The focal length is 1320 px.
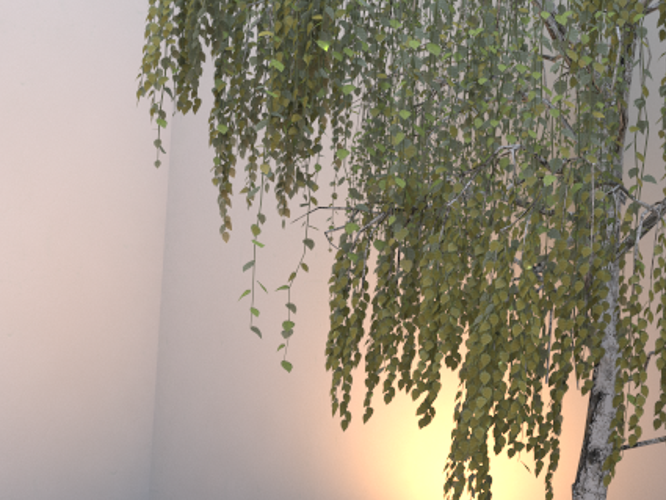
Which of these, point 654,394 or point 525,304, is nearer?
point 525,304

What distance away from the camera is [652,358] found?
390cm

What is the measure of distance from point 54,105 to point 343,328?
2.49m

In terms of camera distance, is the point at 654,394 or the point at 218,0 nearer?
the point at 218,0

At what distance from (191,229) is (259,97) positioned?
2229 millimetres

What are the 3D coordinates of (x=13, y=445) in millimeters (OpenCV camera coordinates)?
(-1119, 714, 4938)

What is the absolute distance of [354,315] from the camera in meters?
2.81

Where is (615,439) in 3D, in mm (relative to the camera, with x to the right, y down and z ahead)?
(534, 356, 2424)

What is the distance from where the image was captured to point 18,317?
4.94m

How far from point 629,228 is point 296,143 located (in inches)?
33.9

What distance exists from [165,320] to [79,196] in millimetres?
605

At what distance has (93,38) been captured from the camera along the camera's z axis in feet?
16.9

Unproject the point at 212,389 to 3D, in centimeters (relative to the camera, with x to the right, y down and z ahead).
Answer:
(-45, 54, 518)

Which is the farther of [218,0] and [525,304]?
[218,0]

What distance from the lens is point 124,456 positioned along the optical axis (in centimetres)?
530

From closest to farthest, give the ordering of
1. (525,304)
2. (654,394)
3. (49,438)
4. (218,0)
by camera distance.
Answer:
1. (525,304)
2. (218,0)
3. (654,394)
4. (49,438)

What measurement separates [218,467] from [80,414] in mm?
547

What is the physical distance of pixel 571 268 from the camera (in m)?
2.38

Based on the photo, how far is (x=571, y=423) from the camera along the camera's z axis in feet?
13.4

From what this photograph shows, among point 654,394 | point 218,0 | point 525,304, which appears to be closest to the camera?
point 525,304

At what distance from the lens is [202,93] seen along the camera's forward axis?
531 centimetres

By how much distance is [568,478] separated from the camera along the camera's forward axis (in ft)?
13.4

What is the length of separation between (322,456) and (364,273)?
212 cm
